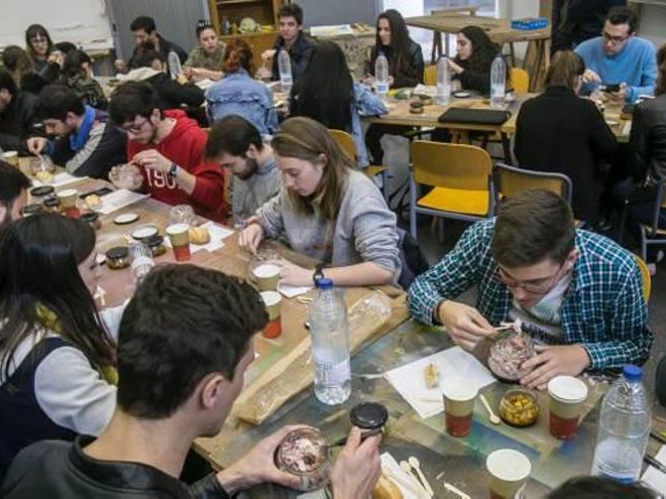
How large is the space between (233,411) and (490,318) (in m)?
0.92

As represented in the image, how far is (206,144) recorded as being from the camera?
2.91 meters

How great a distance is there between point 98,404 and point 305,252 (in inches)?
47.2

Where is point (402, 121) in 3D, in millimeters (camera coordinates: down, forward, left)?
(-933, 4508, -504)

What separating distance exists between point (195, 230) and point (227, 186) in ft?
2.32

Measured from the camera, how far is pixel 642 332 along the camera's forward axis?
71.7 inches

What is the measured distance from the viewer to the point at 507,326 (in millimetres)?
1818

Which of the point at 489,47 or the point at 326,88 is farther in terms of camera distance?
the point at 489,47

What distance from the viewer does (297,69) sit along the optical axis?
6.09 m

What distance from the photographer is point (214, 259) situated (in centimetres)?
257

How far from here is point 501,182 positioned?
3643 mm

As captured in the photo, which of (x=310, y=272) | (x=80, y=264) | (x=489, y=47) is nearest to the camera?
(x=80, y=264)

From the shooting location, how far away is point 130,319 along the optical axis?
126 cm

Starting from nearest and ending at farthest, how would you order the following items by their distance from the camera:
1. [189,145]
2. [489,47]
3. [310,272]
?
[310,272]
[189,145]
[489,47]

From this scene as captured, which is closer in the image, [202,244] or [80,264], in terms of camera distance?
[80,264]

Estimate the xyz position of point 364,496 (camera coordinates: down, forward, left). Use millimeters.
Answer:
(517, 1298, -67)

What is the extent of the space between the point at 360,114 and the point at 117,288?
265 centimetres

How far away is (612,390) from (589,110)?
2.39 metres

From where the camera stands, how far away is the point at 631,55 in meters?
4.79

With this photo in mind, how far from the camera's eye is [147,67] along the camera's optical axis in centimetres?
644

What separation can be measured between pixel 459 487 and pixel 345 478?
26 centimetres

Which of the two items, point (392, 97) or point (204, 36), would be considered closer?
point (392, 97)

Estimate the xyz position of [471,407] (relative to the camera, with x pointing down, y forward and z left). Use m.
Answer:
(0.38, 1.49, -0.33)
